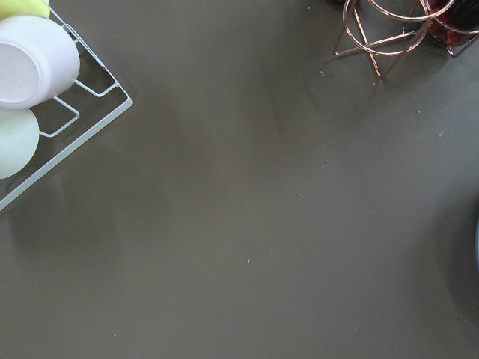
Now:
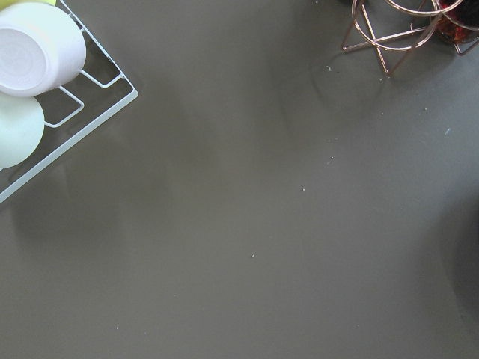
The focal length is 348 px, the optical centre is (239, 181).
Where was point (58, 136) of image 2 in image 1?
[54, 145]
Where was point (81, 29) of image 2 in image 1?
[74, 40]
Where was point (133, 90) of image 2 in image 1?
[128, 98]
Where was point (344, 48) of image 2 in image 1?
[337, 53]
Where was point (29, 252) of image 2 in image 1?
[27, 261]
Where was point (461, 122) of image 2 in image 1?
[454, 124]
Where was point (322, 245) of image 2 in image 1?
[318, 250]
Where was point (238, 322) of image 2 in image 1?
[235, 328]
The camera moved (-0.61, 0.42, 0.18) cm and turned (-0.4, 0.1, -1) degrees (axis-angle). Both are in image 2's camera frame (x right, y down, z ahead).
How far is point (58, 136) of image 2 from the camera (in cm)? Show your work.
Match in image 1: (54, 145)
Lens distortion: small
With the camera's turn undone = (54, 145) rotated by (0.4, -0.1, 1) degrees = (54, 139)
Shift in x = 54 - 58 = -4 px, too small to triangulate
Depth by eye: about 40.8 cm
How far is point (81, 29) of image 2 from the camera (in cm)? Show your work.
Match in image 1: (74, 40)
Lens distortion: small
With the camera's turn undone = (74, 40) rotated by (0.4, -0.1, 1) degrees = (75, 34)
Shift in x = 75 - 81 = -6 px, too small to triangulate
Depth by eye: about 42.0 cm
